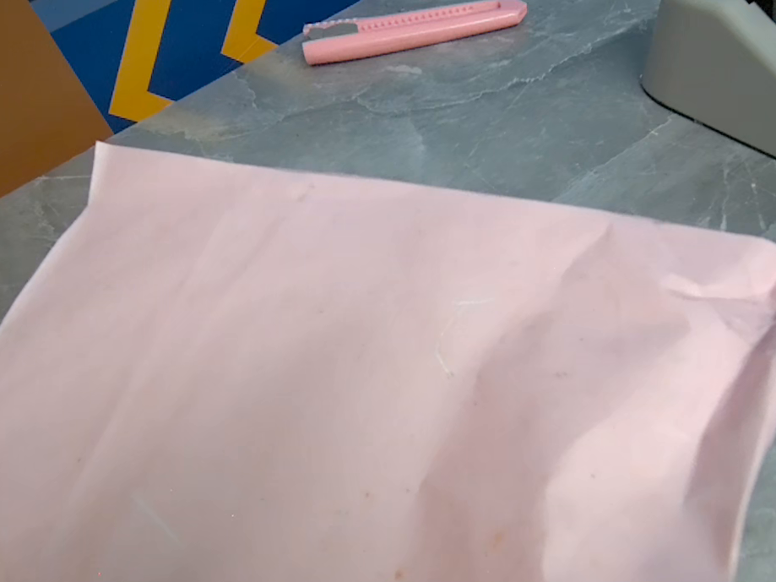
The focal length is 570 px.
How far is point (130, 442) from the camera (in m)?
0.132
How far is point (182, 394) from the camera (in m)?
0.136
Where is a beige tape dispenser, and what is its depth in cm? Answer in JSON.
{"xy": [768, 66], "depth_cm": 24.6}
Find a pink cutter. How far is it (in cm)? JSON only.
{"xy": [341, 38], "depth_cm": 35.5}
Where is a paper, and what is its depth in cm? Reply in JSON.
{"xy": [358, 436], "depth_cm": 12.2}
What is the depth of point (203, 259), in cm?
15.7
